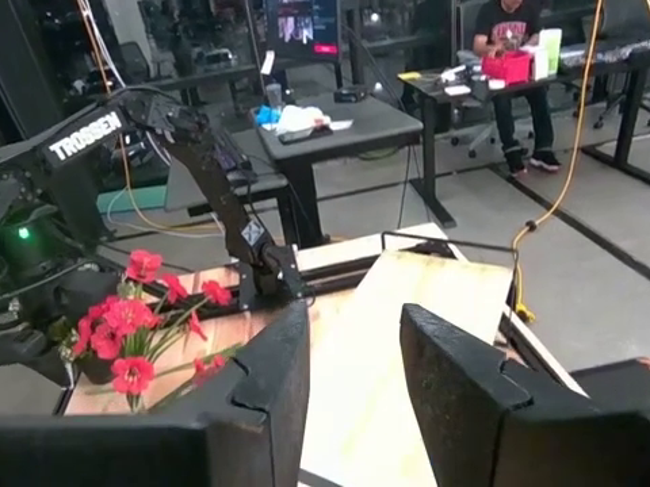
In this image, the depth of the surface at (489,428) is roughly 0.06m.
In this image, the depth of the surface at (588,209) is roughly 2.77m.
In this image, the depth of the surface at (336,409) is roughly 0.47m.
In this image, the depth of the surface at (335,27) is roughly 1.17m.
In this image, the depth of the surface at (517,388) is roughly 0.06m.
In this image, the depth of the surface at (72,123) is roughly 0.51m.
